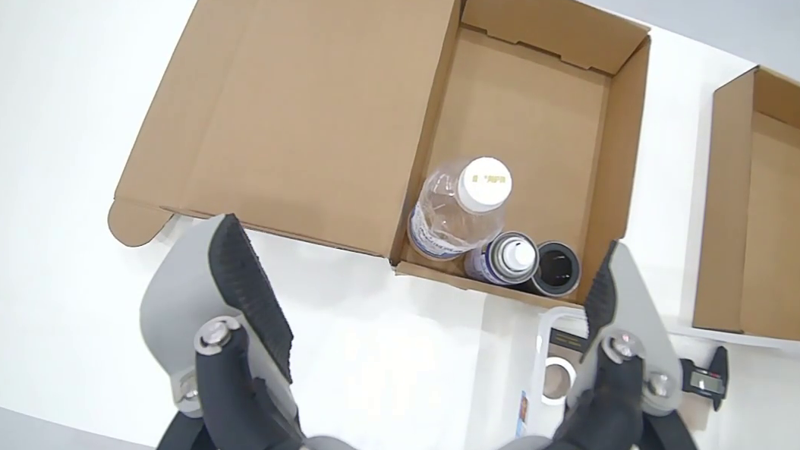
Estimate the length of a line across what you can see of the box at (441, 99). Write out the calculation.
Actual size ≈ 49.4 cm
Edges: (170, 61), (639, 128)
Size in the image = √((639 − 170)² + (128 − 61)²) = 474 px
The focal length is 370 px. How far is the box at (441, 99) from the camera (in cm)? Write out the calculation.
Distance from the camera = focal length × actual size / size in the image = 370 × 49.4 / 474 = 38.6 cm
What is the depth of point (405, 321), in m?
0.376
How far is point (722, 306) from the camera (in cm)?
38.5
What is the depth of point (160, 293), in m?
0.086
